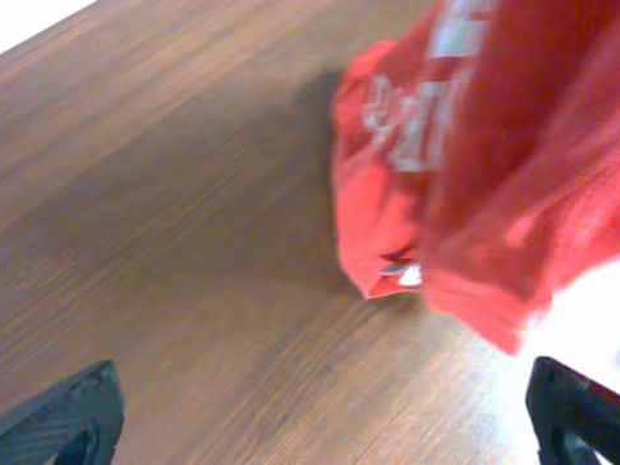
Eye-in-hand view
Input: Along the approach direction, how far is the cloth at (537, 153) past the fingertips? In centimetres, please.
Output: 5.0 cm
Input: Which way should the end effector shift to line up with the cloth at (537, 153), left or right?
Output: right
Input: What is the up/down distance the TCP must travel in the tool frame to align with the cloth at (537, 153)? In centimetres, please.
Output: up 3.9 cm
